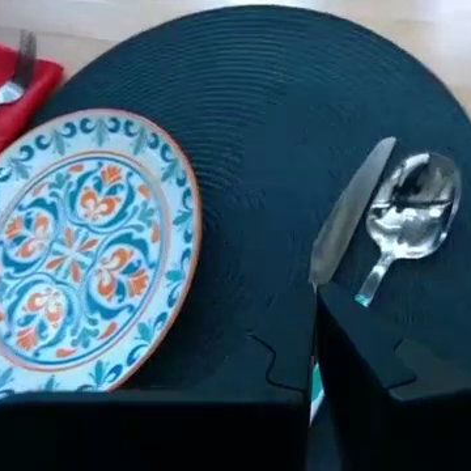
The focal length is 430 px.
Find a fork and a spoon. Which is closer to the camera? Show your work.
Fork: at (8, 92), depth: about 36.3 cm
Spoon: at (412, 208), depth: about 21.2 cm
Depths: 21.2 < 36.3
Closer: spoon
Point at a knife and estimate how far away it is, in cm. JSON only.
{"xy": [334, 236], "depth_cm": 24.3}
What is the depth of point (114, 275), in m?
0.268
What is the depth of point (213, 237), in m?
0.269
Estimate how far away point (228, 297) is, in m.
0.253
